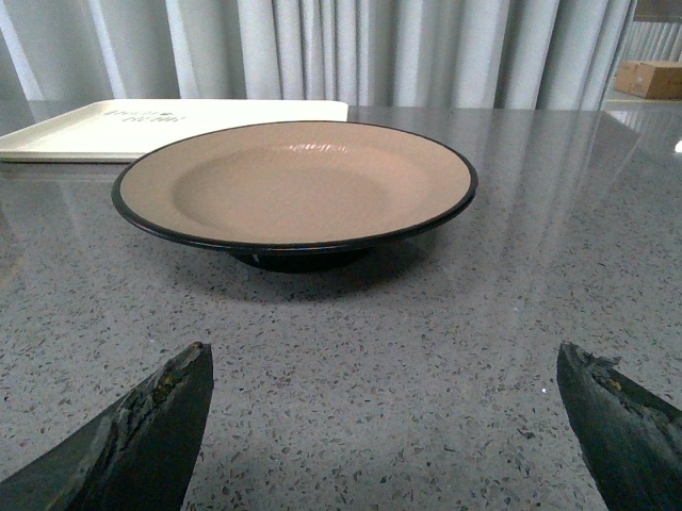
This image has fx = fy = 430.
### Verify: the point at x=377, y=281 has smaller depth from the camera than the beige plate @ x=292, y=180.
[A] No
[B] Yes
[B]

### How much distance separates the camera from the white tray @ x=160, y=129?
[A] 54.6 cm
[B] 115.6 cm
[A]

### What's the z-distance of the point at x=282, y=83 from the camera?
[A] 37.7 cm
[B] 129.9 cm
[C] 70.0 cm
[C]

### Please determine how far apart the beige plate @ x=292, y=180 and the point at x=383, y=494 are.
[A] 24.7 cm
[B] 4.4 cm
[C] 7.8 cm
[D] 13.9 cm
[A]

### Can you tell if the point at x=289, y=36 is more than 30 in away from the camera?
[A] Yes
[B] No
[B]

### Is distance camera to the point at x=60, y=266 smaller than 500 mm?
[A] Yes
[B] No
[A]

